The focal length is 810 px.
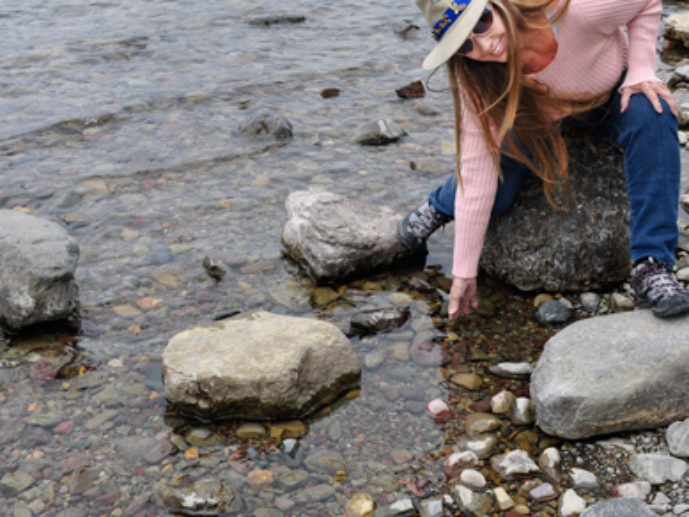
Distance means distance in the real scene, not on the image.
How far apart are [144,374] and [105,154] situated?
3.08 m

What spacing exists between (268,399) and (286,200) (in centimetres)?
219

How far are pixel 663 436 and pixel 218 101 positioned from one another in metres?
5.48

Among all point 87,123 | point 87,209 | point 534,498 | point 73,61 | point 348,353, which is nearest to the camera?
point 534,498

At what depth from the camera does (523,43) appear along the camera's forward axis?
385 centimetres

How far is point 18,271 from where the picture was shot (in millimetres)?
4439

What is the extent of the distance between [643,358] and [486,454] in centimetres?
81

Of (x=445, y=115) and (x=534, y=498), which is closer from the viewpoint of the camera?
(x=534, y=498)

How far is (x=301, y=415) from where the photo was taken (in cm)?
394

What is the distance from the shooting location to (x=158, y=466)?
144 inches

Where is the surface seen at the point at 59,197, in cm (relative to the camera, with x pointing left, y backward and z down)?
(214, -608, -46)

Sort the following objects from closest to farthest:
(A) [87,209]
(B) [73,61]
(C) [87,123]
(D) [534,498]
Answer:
(D) [534,498] → (A) [87,209] → (C) [87,123] → (B) [73,61]

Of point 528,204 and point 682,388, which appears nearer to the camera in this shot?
point 682,388

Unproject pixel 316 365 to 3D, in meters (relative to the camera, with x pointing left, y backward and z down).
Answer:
(0.14, -3.96, 0.52)

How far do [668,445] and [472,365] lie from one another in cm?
107

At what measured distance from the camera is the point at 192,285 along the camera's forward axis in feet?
16.5

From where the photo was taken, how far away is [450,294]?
4.47 m

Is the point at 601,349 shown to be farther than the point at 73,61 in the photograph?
No

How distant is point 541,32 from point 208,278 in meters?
2.49

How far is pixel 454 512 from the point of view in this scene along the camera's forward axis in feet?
11.1

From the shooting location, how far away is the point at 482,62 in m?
3.79

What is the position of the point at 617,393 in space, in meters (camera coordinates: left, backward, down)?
(-1.17, -3.53, 0.58)

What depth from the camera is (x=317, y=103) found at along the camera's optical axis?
7.78 metres
